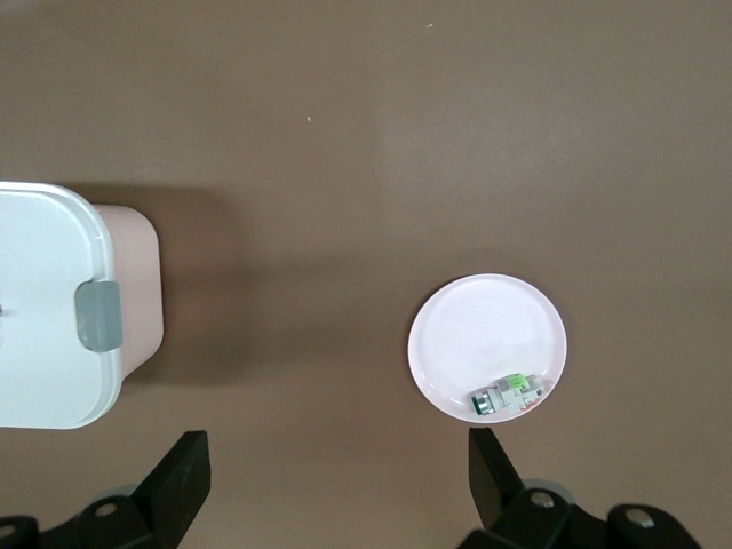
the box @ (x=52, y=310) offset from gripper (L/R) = left by 0.280 m
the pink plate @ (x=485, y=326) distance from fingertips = 0.396 m
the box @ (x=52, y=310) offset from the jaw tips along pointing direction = 0.247 m
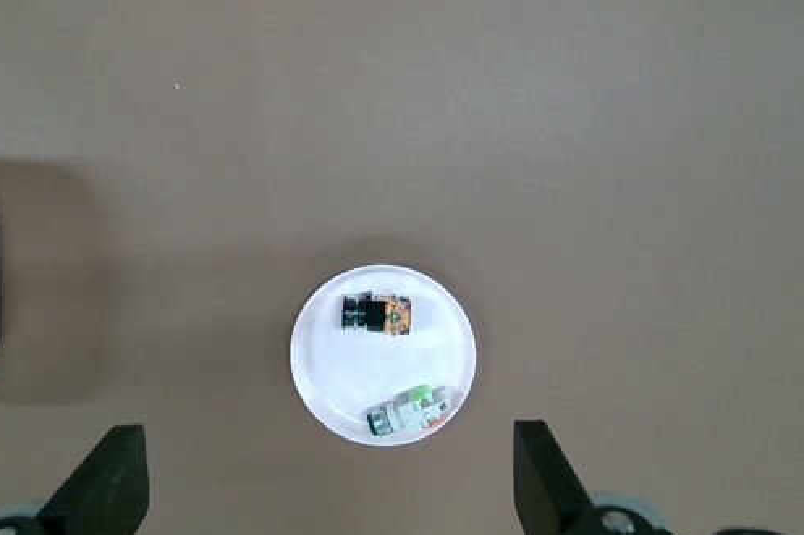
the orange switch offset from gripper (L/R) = right by 0.023 m
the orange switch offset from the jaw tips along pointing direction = 0.431 m
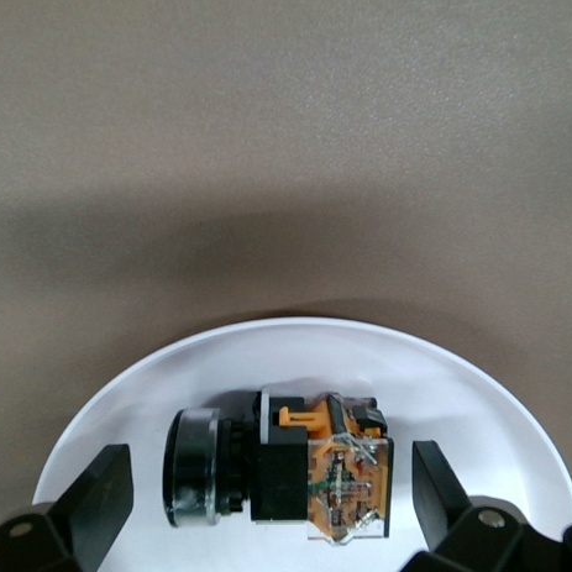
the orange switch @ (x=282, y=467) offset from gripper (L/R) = right by 0.005 m
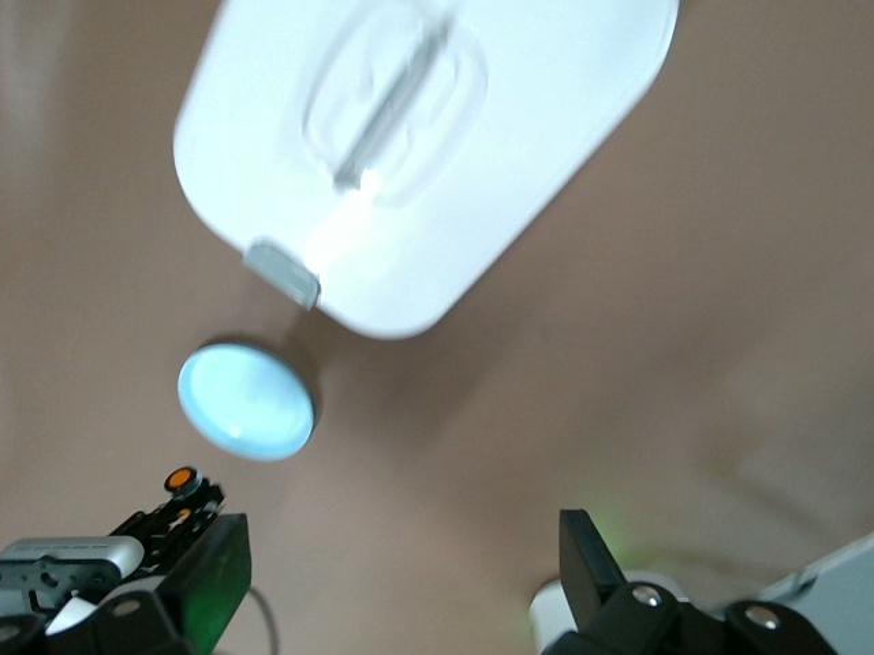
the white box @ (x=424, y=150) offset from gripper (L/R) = right by 0.002 m
